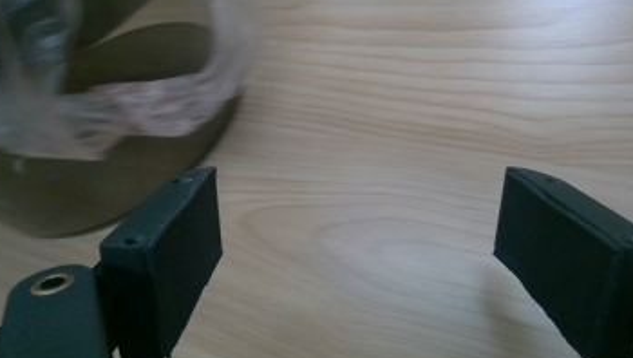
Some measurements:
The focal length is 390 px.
Pixel (270, 273) lies at a distance from the bin located at (125, 174) of about 3.3 inches.
Seen from the camera, the bin located at (125, 174) lies at a depth of 6.9 inches.
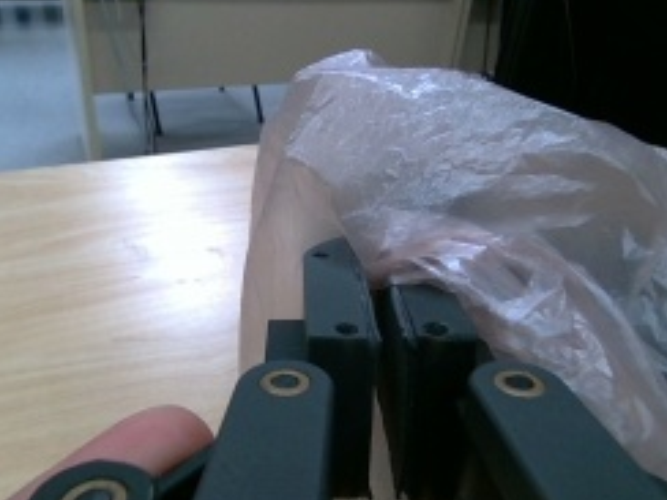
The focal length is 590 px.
Pixel (356, 408) lies at a distance from the liner located at (553, 214) of about 3.2 inches.
Seen from the camera, the liner located at (553, 214) lies at a depth of 5.5 inches.
